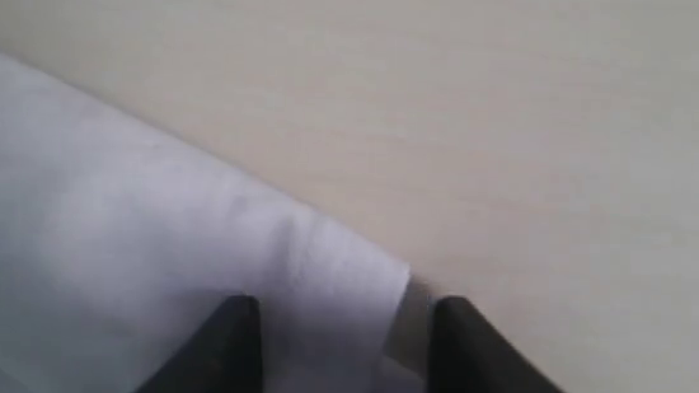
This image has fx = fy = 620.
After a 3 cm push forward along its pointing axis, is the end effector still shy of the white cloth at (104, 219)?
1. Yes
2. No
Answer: 2.
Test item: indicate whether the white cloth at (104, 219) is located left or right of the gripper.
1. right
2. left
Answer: 2.
